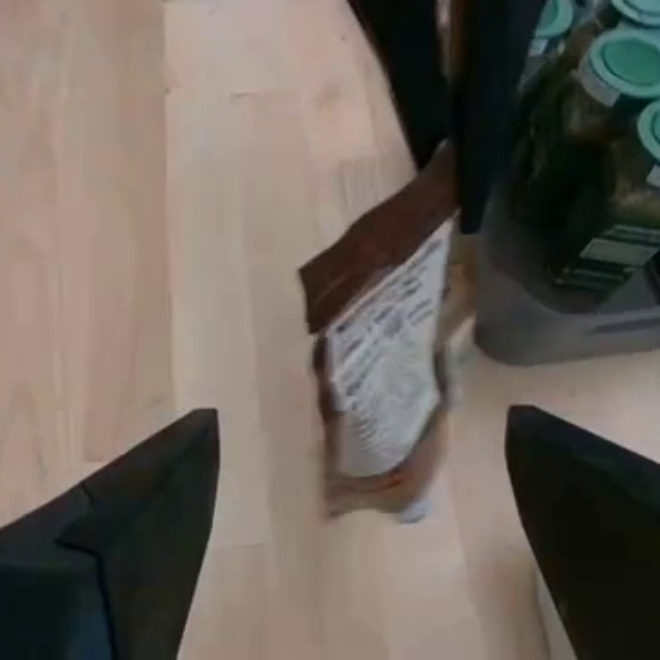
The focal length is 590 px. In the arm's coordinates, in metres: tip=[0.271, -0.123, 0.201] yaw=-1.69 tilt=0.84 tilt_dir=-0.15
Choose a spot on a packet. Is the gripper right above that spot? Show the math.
Packet: pixel (384, 358)
Spot straight below the gripper: (344, 479)
Offset right in the picture ≈ 0.007 m
Offset up in the picture ≈ 0.019 m
Picture right, in the arm's axes = (cos(yaw), sin(yaw)) = (cos(-1.69), sin(-1.69)) = (-0.119, -0.993)
Picture up, in the arm's axes = (-sin(yaw), cos(yaw)) = (0.993, -0.119)
Move = offset right · picture right + offset up · picture up = 0.007 · (-0.119, -0.993) + 0.019 · (0.993, -0.119) = (0.018, -0.009) m
Target = tip + move = (0.271, -0.123) + (0.018, -0.009) = (0.289, -0.132) m
Distance to move = √(0.018² + (-0.009)²) = 0.02012 m
Lined up (within 0.02 m)? 0.02012 ≥ 0.02, so no
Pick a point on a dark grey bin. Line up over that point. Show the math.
Dark grey bin: pixel (578, 318)
Spot straight below the gripper: (344, 479)
Offset right in the picture ≈ 0.117 m
Offset up in the picture ≈ 0.096 m
Picture right, in the arm's axes = (cos(yaw), sin(yaw)) = (cos(-1.69), sin(-1.69)) = (-0.119, -0.993)
Picture up, in the arm's axes = (-sin(yaw), cos(yaw)) = (0.993, -0.119)
Move = offset right · picture right + offset up · picture up = 0.117 · (-0.119, -0.993) + 0.096 · (0.993, -0.119) = (0.081, -0.128) m
Target = tip + move = (0.271, -0.123) + (0.081, -0.128) = (0.352, -0.251) m
Distance to move = √(0.081² + (-0.128)²) = 0.151 m
Already lined up (within 0.02 m)? 0.151 ≥ 0.02, so no
